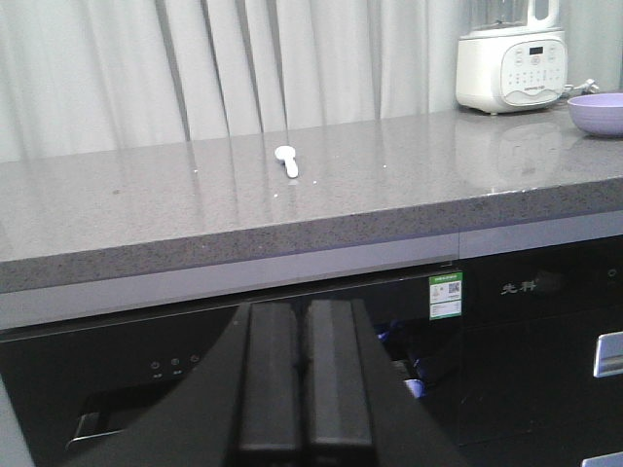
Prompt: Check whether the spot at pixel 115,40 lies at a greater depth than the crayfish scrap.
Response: I can't see the crayfish scrap here.

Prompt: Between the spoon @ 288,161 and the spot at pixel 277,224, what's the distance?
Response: about 0.239 metres

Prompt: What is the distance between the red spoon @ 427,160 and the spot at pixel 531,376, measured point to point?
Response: I'd need a view that shows the red spoon, and this one doesn't.

